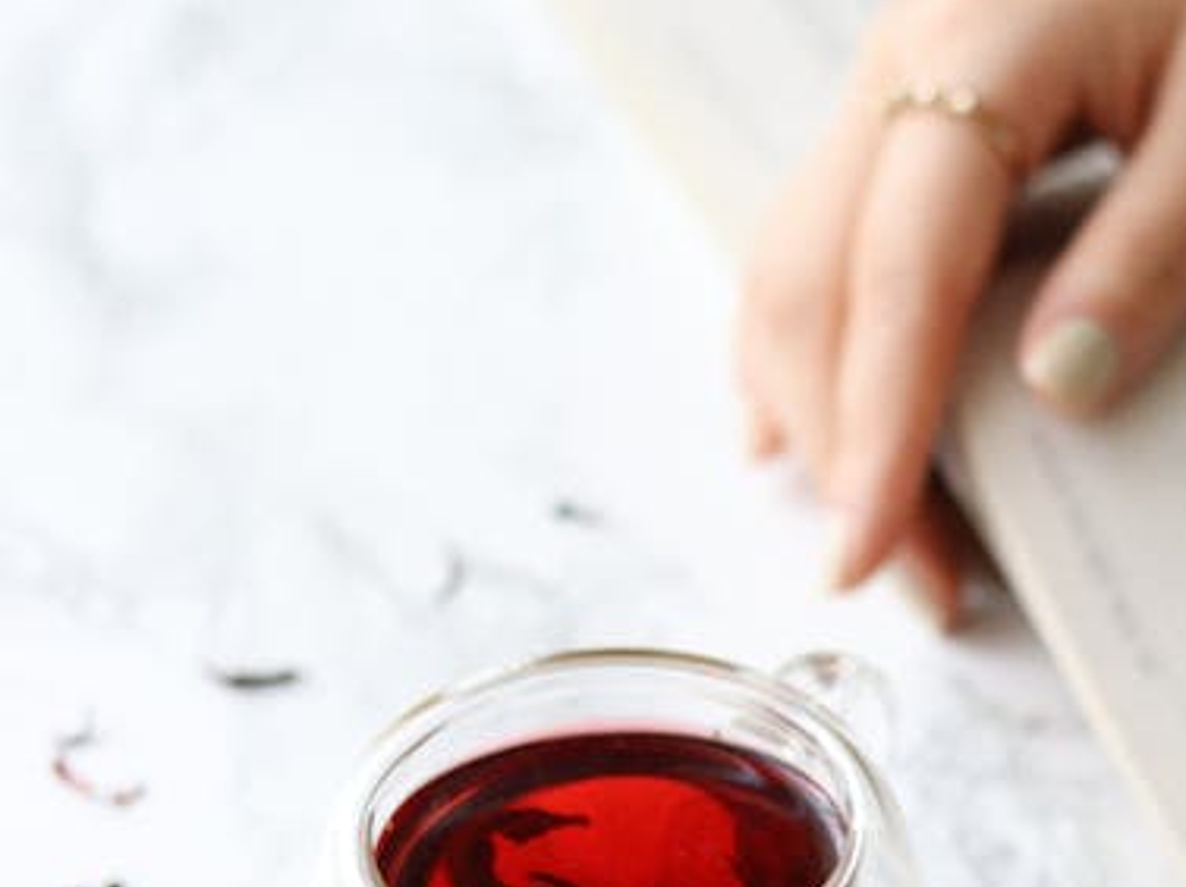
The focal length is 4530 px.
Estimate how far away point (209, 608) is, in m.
0.771
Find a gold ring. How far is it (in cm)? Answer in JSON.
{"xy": [964, 111], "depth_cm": 78.1}
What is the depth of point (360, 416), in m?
0.816
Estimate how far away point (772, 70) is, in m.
0.871
